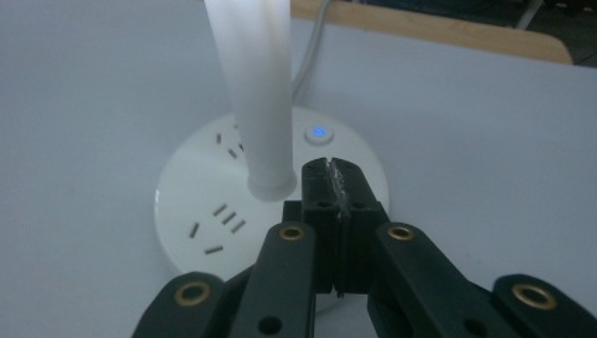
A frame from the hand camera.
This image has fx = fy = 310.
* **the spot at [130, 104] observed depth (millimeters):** 231
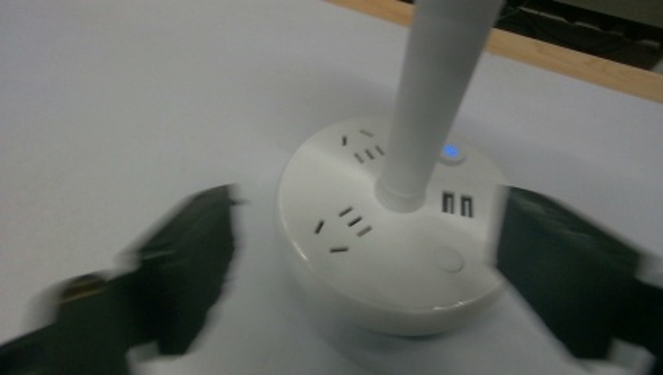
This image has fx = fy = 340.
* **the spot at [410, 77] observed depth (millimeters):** 108
